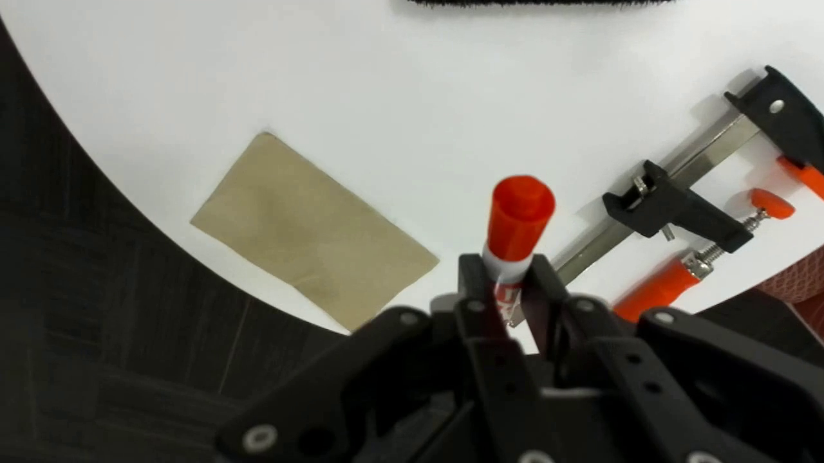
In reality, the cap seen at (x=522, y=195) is 16 millimeters wide.
